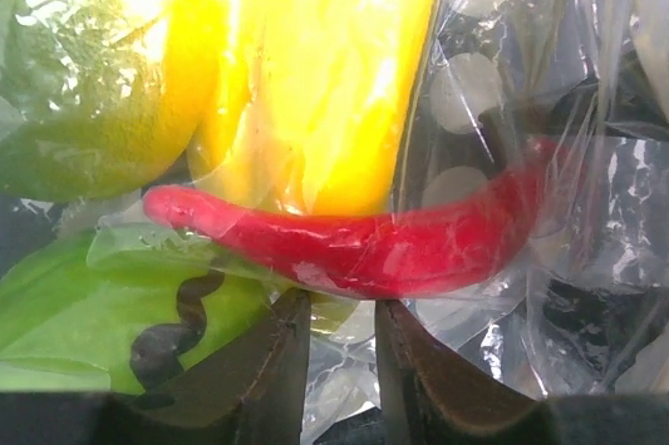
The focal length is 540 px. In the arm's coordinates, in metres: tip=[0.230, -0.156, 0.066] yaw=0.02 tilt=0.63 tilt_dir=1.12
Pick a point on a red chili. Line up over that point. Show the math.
Red chili: at (418, 253)
Spot straight below the gripper: (339, 301)
Error right in the picture ≈ 0.012 m
Error up in the picture ≈ 0.020 m
Picture right, in the arm's axes = (cos(yaw), sin(yaw)) = (cos(0.02), sin(0.02)) = (1.000, 0.020)
Picture up, in the arm's axes = (-sin(yaw), cos(yaw)) = (-0.020, 1.000)
Move = error right · picture right + error up · picture up = 0.012 · (1.000, 0.020) + 0.020 · (-0.020, 1.000) = (0.012, 0.020) m
Goal = tip + move = (0.230, -0.156) + (0.012, 0.020) = (0.242, -0.136) m
Distance to move = √(0.012² + 0.020²) = 0.023 m
Lined up already (within 0.02 m)? 0.023 ≥ 0.02, so no
